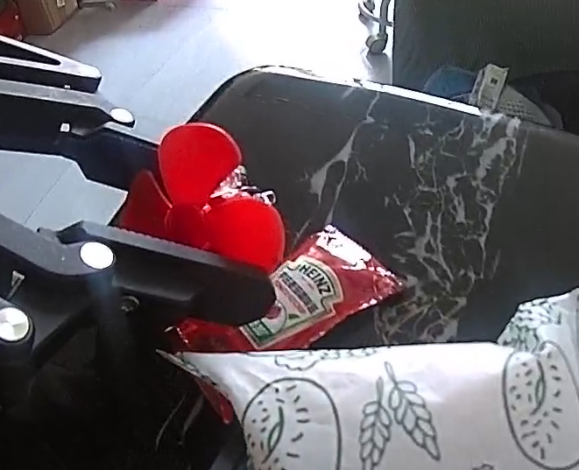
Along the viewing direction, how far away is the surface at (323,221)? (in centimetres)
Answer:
about 19.6 cm
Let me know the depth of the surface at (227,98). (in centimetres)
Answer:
about 25.3 cm
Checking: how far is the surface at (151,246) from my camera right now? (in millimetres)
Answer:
about 121 mm
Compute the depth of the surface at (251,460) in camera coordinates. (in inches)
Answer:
about 3.7 in
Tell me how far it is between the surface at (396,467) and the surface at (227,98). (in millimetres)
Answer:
about 205 mm
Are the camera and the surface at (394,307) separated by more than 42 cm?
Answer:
no
